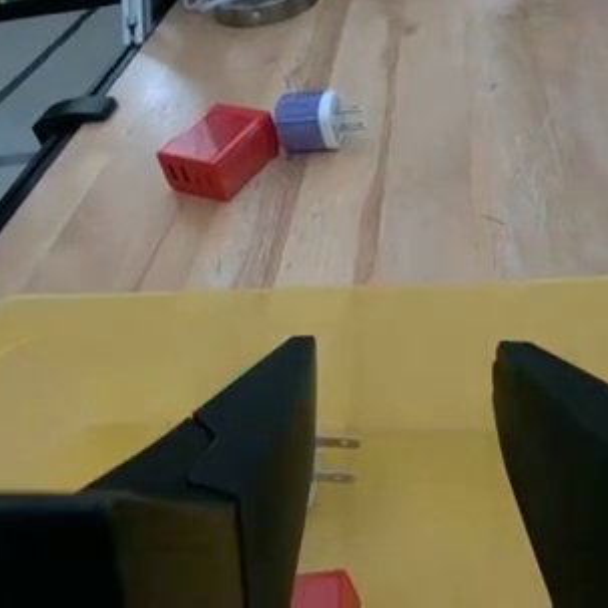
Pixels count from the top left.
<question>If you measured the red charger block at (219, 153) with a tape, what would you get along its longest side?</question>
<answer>6.8 centimeters</answer>
